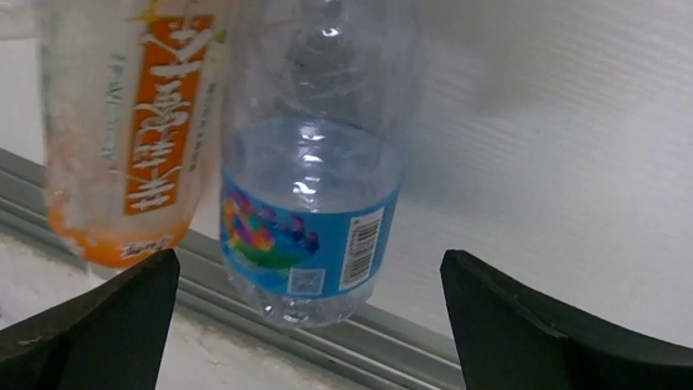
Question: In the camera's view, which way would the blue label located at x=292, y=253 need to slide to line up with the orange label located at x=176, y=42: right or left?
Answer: left

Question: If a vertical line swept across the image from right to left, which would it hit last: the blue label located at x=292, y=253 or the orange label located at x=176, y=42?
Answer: the orange label

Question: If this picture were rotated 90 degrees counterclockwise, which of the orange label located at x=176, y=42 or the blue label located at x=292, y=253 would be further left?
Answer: the orange label

